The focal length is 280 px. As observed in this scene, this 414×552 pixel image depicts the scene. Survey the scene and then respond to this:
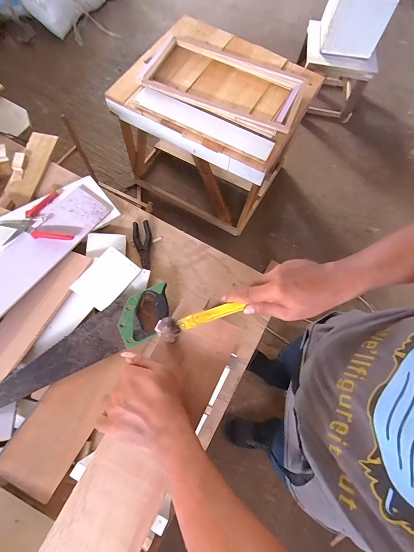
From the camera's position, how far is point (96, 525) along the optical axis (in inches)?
13.89

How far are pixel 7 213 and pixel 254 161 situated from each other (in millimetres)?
862

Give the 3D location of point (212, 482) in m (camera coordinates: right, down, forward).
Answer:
(0.006, 0.223, 0.305)

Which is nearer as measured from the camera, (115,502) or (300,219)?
(115,502)

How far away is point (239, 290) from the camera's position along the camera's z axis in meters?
0.767

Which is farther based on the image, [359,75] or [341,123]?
[341,123]

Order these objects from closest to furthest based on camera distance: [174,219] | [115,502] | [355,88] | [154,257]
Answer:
[115,502] < [154,257] < [174,219] < [355,88]

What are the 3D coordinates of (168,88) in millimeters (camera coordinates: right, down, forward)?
(-161, -779, 1177)

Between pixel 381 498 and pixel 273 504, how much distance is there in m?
1.277

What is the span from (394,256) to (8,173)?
3.302ft

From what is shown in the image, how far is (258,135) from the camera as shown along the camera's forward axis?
1153mm

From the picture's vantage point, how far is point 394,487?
23.0 centimetres

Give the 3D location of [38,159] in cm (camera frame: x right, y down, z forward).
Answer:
(-50.3, -34.9, 84.5)

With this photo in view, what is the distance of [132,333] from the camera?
662mm

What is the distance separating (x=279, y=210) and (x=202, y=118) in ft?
2.504

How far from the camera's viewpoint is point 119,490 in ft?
1.208

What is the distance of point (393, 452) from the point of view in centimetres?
24.6

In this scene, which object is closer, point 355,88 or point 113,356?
point 113,356

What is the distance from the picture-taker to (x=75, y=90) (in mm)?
1948

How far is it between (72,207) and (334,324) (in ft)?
2.320

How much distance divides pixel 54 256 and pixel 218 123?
2.787 feet

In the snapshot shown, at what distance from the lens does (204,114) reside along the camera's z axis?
1.163 m

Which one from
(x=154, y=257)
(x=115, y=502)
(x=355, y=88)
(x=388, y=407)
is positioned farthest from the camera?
(x=355, y=88)
